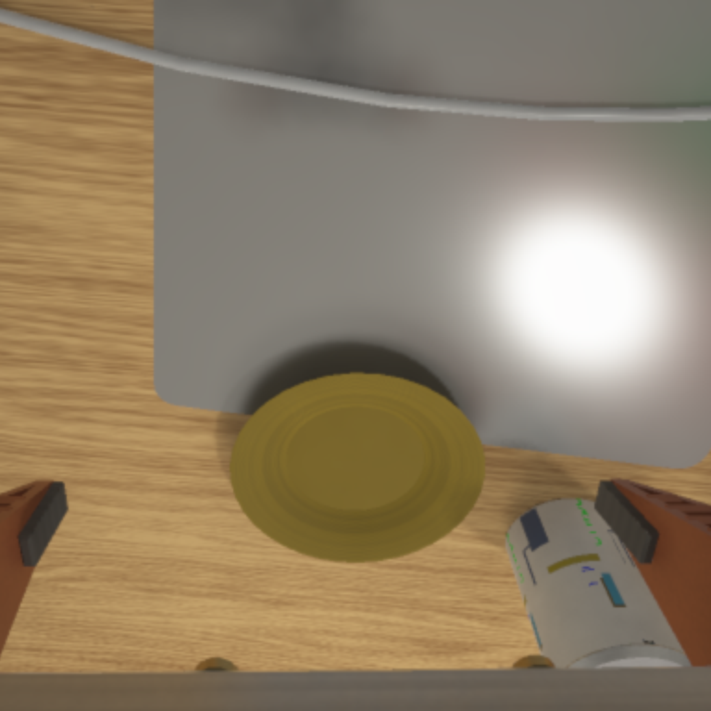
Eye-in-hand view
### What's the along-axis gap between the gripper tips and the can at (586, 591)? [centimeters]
~16.0 cm.

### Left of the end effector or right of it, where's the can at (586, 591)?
Right.

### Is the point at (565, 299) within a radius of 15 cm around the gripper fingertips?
No.

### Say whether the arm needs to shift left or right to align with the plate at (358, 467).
Right.

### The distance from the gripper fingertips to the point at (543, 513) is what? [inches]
~12.5 in.

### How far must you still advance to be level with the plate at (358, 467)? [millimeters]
~230 mm.

